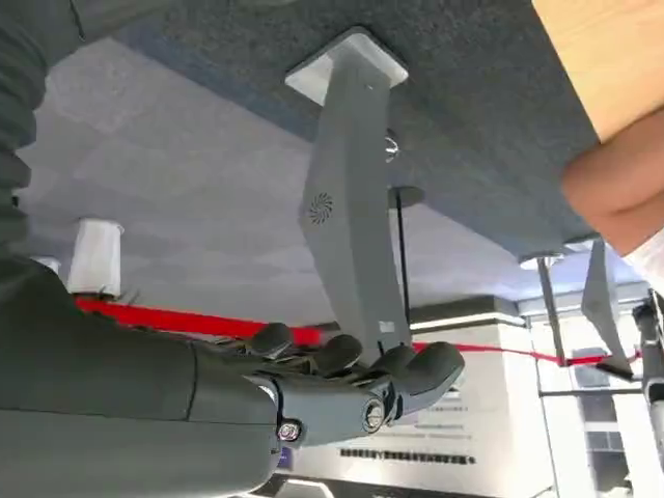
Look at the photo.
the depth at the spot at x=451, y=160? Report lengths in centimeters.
212.7 centimeters

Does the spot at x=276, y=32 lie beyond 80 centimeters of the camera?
Yes

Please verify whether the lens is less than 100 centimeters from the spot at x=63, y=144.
No

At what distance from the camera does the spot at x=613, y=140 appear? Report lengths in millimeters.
506 millimeters

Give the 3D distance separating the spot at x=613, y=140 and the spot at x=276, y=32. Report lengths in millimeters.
1074 millimeters

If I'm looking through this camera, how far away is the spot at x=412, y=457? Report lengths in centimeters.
525.8 centimeters

